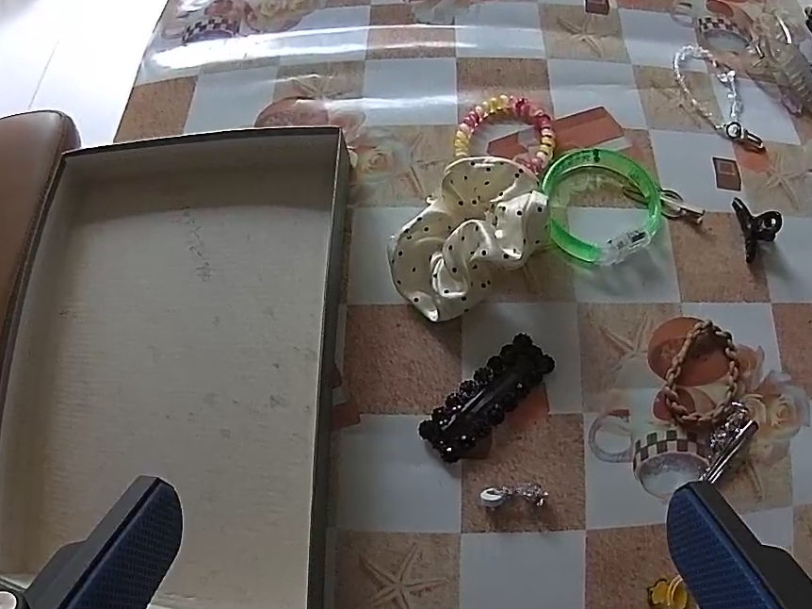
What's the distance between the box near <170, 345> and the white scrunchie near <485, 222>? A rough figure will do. Roughly 0.20 m in a straight line.
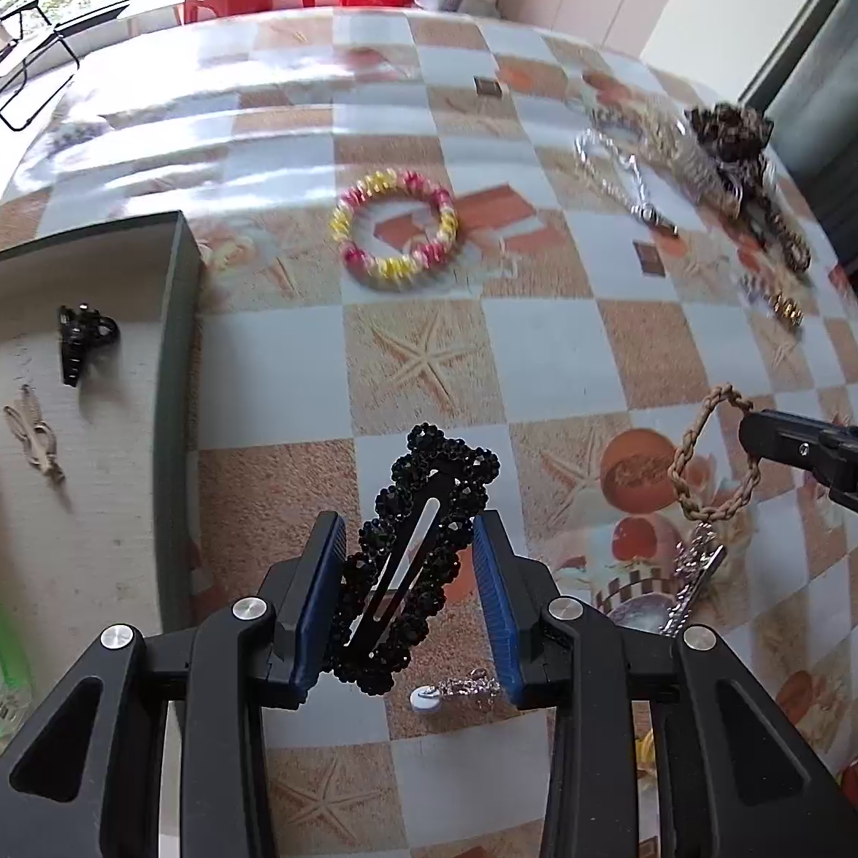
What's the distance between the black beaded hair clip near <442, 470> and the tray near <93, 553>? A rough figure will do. Roughly 0.15 m in a straight line.
